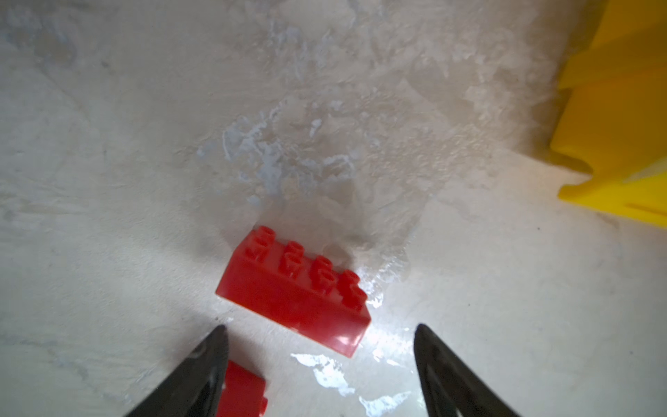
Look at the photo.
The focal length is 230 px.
The range from the camera to the tabletop at (144, 144) is 4.5 inches.
In camera coordinates, the red eight-stud lego at (294, 292) has a depth of 4.0 inches.
The distance from the camera to point (334, 401) exceeds that to point (378, 154) by 0.8 inches.
The camera is separated from point (88, 206) by 4.6 inches.
The distance from the camera to point (211, 252) is 4.9 inches.
The z-distance from the camera to point (296, 353) is 5.3 inches.
Point (238, 352) is at a depth of 5.2 inches.
